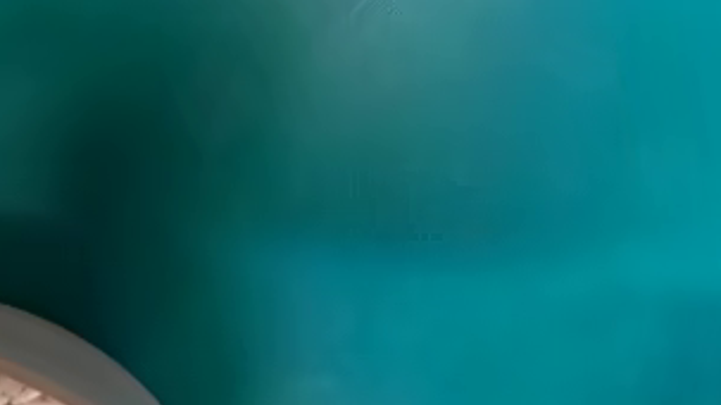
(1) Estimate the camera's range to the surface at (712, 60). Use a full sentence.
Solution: In this image, the depth of the surface at (712, 60) is roughly 0.14 m.
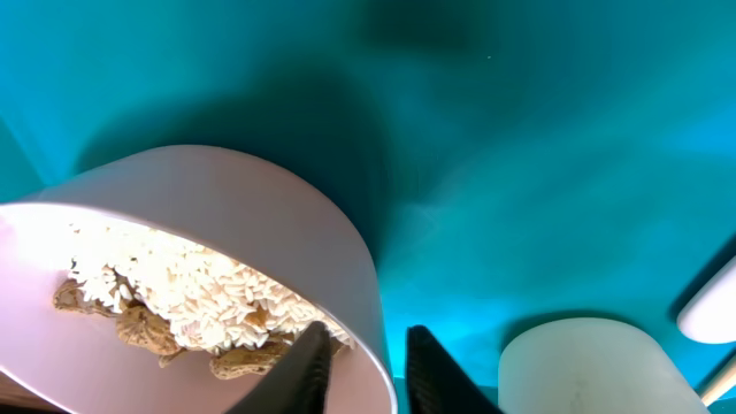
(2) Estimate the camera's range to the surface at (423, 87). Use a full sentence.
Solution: In this image, the depth of the surface at (423, 87) is roughly 0.09 m.
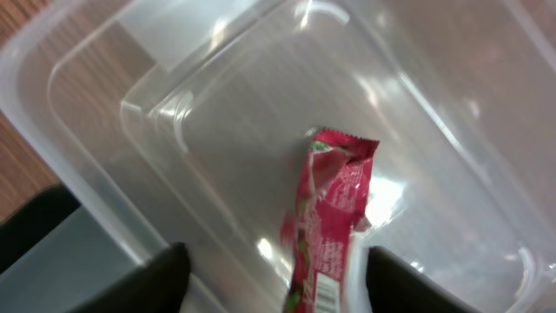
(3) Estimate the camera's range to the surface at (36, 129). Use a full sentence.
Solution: In this image, the depth of the surface at (36, 129) is roughly 0.19 m.
